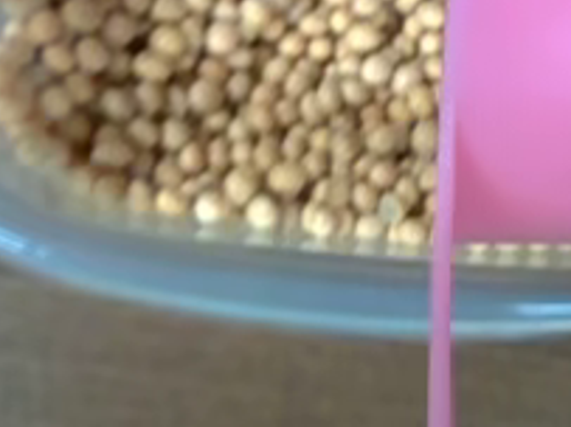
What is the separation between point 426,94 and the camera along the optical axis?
19.7cm

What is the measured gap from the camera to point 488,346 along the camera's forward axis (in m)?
0.22

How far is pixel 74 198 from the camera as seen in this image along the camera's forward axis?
6.83 inches

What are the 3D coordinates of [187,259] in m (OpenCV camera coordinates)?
(-0.015, 0.008, 0.156)

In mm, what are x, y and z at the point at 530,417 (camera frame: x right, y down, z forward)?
(62, 52, 222)

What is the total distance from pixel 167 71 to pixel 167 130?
1.2 centimetres

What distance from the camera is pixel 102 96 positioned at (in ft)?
0.63

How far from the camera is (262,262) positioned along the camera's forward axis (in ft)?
0.51

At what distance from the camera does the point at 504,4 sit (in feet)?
0.30

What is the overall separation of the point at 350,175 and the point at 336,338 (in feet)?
0.17

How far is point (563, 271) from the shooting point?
15.8 cm

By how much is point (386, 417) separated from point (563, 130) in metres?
0.14

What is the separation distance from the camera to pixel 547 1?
0.297ft

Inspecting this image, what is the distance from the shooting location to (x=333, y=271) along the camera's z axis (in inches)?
6.11

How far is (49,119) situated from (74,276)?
44mm

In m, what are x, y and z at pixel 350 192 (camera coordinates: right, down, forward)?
(0.014, -0.004, 0.188)

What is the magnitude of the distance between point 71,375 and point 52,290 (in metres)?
0.02

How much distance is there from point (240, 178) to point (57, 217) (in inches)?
1.64
